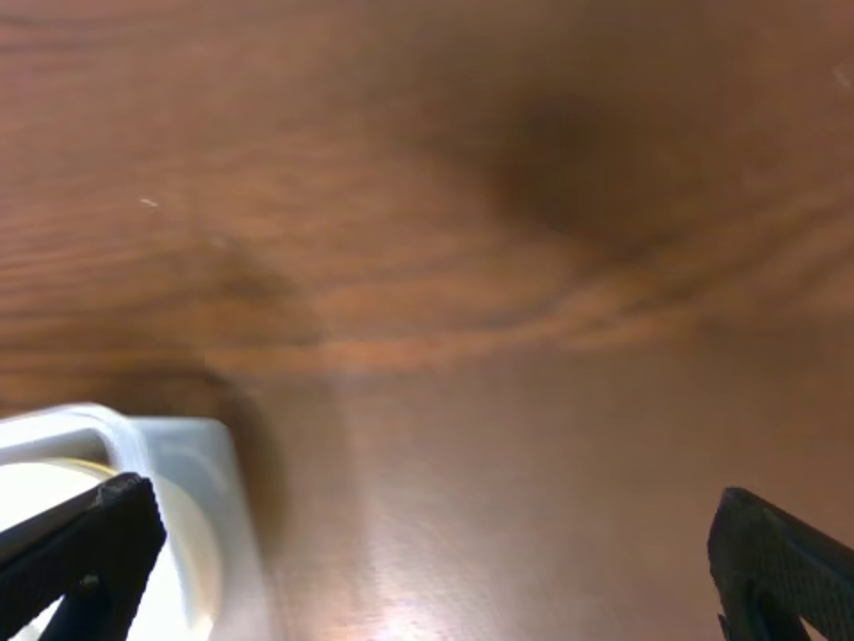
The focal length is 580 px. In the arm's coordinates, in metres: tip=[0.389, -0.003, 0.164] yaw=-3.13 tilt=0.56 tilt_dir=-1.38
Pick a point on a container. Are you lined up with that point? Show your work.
Container: pixel (203, 453)
Spot straight below the gripper: (472, 441)
Gap right in the image ≈ -0.131 m
Gap up in the image ≈ -0.007 m
Image right, in the arm's axes = (cos(yaw), sin(yaw)) = (cos(-3.13), sin(-3.13)) = (-1.000, -0.012)
Image up, in the arm's axes = (-sin(yaw), cos(yaw)) = (0.012, -1.000)
Move = gap right × image right + gap up × image up = -0.131 × (-1.000, -0.012) + (-0.007) × (0.012, -1.000) = (0.131, 0.009) m
Target = tip + move = (0.389, -0.003) + (0.131, 0.009) = (0.520, 0.006) m
Distance to move = √(0.131² + 0.009²) = 0.131 m
Lined up (within 0.02 m)? 0.131 ≥ 0.02, so no
